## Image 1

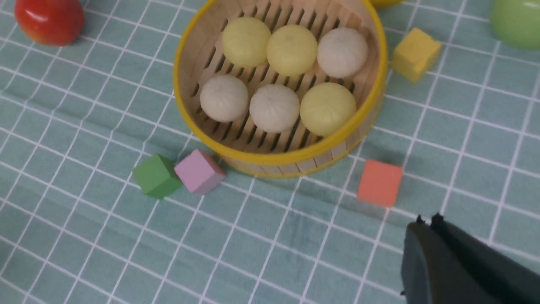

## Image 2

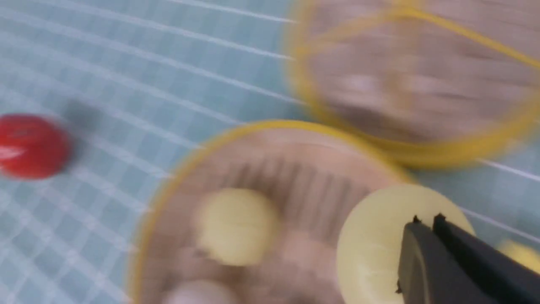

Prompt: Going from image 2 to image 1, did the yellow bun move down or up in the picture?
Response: Up

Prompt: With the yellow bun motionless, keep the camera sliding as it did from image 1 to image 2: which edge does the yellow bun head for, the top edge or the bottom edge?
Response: The bottom edge

